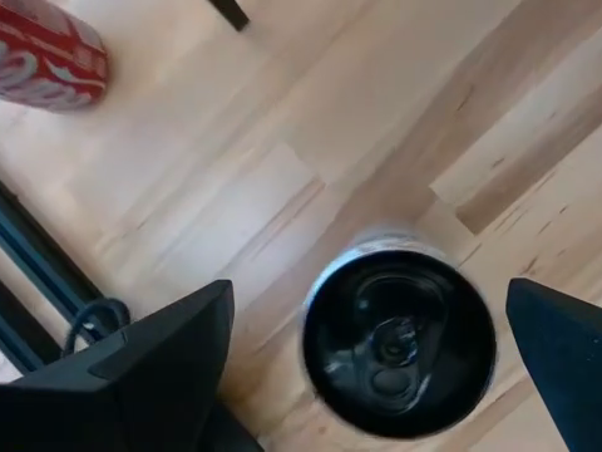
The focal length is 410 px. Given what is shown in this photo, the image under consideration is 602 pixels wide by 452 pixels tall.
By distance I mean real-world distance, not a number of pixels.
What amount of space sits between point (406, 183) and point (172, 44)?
185mm

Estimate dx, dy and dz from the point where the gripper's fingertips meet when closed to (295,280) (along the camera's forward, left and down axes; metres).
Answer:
(0.170, 0.023, 0.017)

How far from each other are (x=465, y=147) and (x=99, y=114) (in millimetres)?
253

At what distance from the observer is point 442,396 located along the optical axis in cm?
11.1

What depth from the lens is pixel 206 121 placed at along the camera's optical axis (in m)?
0.28

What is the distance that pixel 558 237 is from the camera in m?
0.24

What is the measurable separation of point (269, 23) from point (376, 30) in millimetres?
71

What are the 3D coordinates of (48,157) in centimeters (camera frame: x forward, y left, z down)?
(31.2, 18.3, -5.0)

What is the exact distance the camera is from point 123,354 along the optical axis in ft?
0.22

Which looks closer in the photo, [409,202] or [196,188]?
[409,202]

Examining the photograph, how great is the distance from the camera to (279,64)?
0.888 feet

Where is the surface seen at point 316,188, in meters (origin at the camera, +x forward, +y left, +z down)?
(0.271, -0.011, -0.024)

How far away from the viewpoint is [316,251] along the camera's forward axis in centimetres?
27.4

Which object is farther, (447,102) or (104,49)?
(104,49)

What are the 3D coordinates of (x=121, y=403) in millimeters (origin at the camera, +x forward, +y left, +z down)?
(62, 26, 26)

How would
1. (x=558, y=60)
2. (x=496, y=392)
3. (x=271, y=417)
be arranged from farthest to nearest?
(x=271, y=417)
(x=496, y=392)
(x=558, y=60)

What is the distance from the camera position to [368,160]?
0.26 m

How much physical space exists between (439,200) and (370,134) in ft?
0.20

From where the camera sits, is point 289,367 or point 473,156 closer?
point 473,156

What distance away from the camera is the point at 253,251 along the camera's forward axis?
0.28 metres

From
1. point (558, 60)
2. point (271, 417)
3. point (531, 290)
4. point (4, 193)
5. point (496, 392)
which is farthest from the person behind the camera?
point (4, 193)

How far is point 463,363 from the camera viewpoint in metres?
0.11

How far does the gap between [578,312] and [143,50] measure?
0.30 meters

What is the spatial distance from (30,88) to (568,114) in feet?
1.05

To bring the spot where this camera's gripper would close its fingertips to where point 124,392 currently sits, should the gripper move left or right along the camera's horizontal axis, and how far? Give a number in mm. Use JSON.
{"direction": "left", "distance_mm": 46}

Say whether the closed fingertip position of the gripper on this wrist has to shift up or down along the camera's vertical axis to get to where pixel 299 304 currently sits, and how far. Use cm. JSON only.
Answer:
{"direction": "down", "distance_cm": 3.4}

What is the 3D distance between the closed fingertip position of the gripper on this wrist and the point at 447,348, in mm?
26
